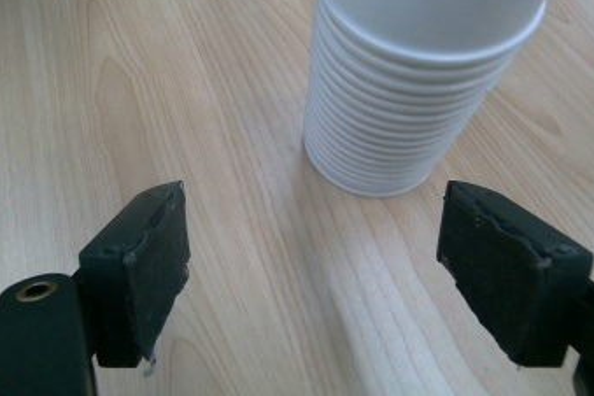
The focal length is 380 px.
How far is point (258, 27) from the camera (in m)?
0.245
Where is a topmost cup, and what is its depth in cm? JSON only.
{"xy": [445, 18], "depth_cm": 9.9}
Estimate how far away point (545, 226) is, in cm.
7.4
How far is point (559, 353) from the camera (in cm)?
7.1
